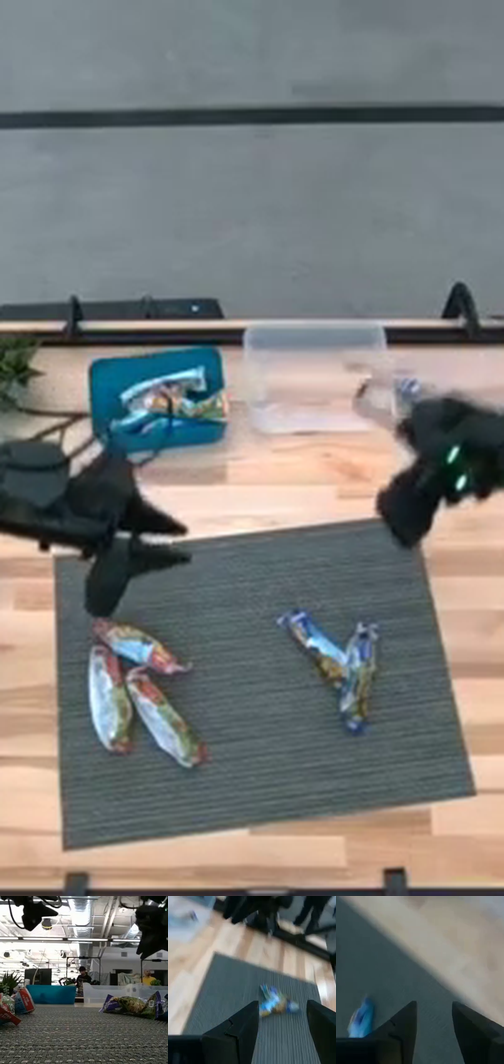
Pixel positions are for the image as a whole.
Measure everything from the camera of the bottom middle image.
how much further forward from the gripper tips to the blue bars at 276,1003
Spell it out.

ten inches

